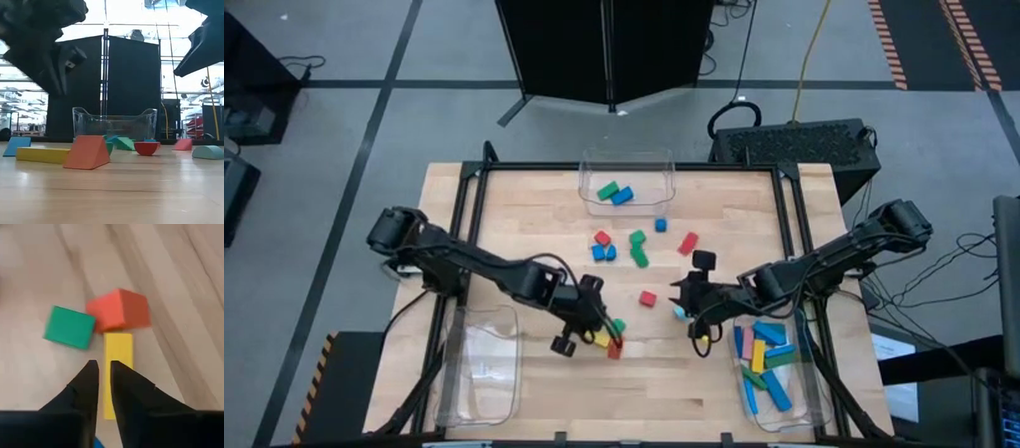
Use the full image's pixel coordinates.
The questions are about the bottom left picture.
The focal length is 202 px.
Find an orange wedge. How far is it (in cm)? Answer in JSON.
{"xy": [123, 311], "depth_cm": 16.3}
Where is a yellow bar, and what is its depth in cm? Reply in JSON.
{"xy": [119, 347], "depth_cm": 16.9}
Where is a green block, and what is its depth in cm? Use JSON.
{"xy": [69, 328], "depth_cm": 16.9}
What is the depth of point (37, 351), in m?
0.188
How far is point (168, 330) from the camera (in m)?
0.186
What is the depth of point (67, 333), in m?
0.168
